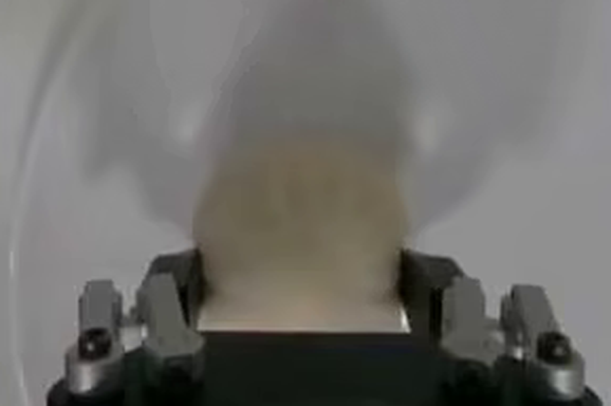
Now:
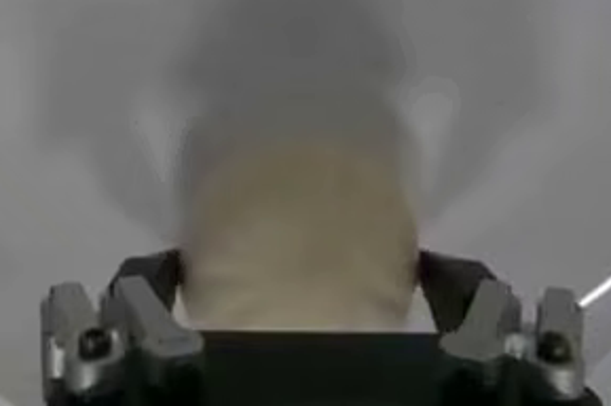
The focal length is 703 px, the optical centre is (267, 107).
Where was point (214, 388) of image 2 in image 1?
on the gripper
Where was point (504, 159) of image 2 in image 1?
out of view
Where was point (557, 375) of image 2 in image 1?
on the gripper
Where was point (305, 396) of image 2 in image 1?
on the gripper
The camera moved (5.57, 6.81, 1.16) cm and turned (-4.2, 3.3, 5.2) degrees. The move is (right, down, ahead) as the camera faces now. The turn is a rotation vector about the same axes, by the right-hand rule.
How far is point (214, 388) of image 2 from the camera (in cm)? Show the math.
In image 1: it moves with the camera, so can't triangulate
Estimated depth ≈ 14.6 cm
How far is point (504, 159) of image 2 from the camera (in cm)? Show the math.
In image 1: out of view, so can't triangulate
Estimated depth ≈ 25.0 cm
